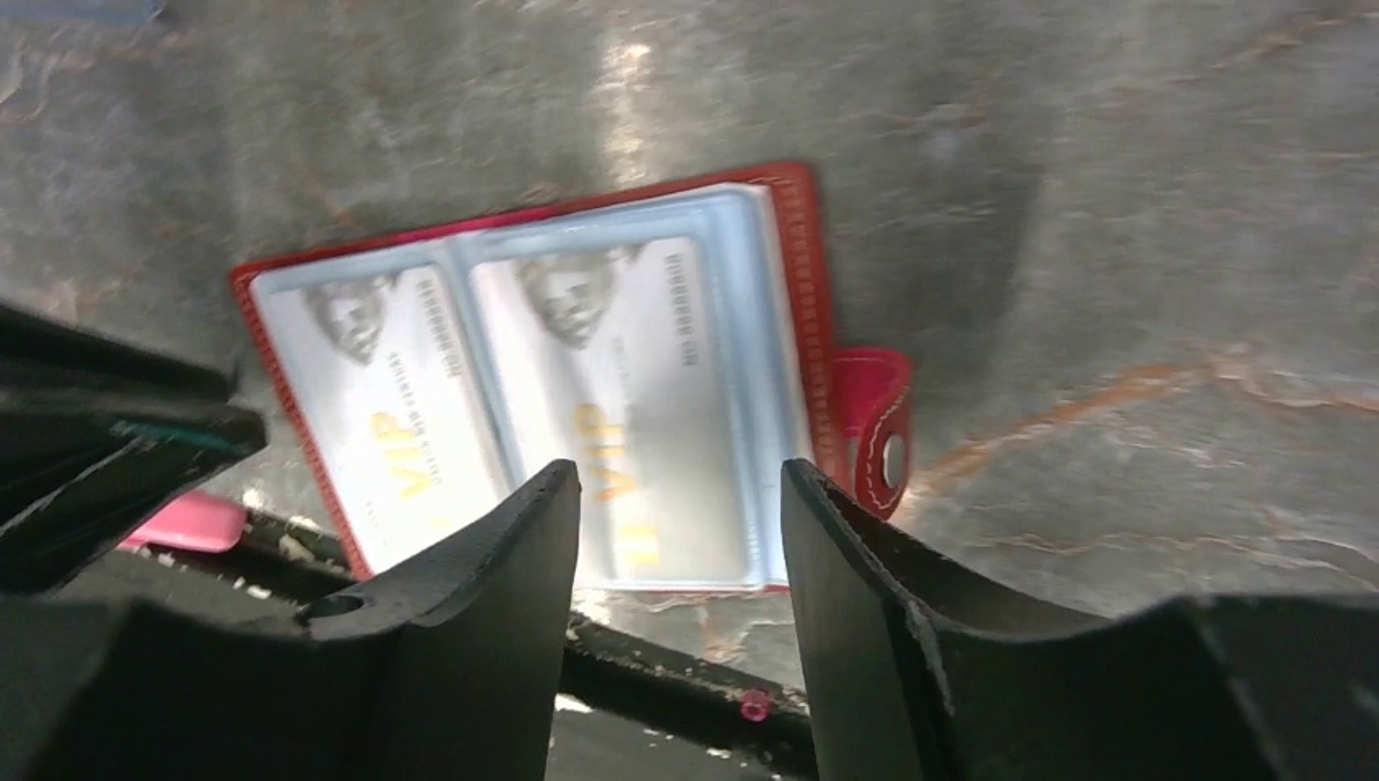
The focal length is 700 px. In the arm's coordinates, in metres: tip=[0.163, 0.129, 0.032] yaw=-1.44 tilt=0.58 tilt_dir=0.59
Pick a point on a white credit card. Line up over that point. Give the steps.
White credit card: pixel (595, 318)
Where the gripper would land: (703, 437)
Offset right in the image ≈ -0.026 m
Offset up in the image ≈ 0.028 m
Image right, in the arm's axes = (cos(yaw), sin(yaw)) = (cos(-1.44), sin(-1.44)) = (0.130, -0.991)
Image up, in the arm's axes = (-sin(yaw), cos(yaw)) = (0.991, 0.130)
Move = offset right * image right + offset up * image up = -0.026 * (0.130, -0.991) + 0.028 * (0.991, 0.130) = (0.024, 0.029) m
Target = tip + move = (0.163, 0.129) + (0.024, 0.029) = (0.187, 0.158) m
Distance to move = sqrt(0.024^2 + 0.029^2) = 0.038 m
Lined up to begin with (within 0.02 m)? 0.038 >= 0.02, so no
